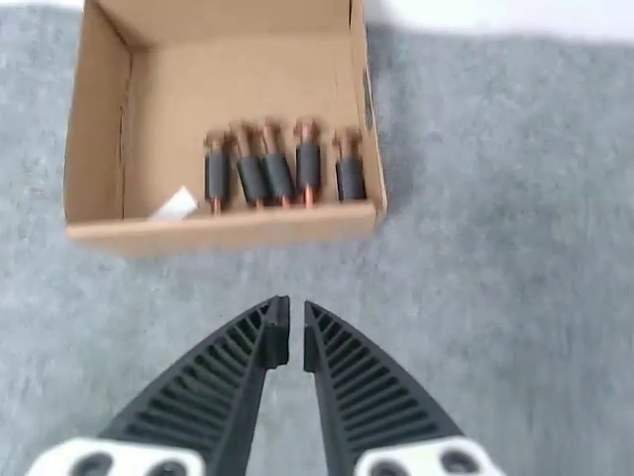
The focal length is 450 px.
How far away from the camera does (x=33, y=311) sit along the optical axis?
1.057 feet

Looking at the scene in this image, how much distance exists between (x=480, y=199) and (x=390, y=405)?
0.867ft

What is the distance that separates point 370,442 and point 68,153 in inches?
10.97

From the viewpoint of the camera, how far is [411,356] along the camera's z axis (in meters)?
0.302

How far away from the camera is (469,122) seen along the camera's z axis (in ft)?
1.131

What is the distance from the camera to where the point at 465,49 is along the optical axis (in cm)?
36.4

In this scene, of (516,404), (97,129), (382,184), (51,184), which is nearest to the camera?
(382,184)

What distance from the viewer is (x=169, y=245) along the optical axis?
305mm

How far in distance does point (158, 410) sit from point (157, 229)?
19.0 cm

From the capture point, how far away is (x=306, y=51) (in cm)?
36.6

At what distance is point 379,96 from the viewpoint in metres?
0.355

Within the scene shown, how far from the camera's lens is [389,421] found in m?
0.087

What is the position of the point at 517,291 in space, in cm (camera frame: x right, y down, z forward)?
(13.2, 3.6, 30.9)

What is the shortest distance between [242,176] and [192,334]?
118 millimetres

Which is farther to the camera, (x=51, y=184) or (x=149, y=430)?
(x=51, y=184)

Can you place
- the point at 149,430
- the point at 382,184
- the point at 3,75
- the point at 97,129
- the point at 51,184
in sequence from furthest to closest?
1. the point at 3,75
2. the point at 51,184
3. the point at 97,129
4. the point at 382,184
5. the point at 149,430

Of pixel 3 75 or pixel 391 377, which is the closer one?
pixel 391 377

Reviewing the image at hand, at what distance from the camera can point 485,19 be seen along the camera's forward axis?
1.185 ft

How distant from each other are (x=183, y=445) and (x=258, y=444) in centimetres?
23.6

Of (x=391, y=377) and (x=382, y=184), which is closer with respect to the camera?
(x=391, y=377)

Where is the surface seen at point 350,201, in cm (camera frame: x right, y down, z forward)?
(1.7, -2.6, 31.7)

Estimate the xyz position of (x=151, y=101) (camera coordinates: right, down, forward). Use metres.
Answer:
(-0.141, -0.110, 0.360)

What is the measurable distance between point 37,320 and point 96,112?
0.506 feet
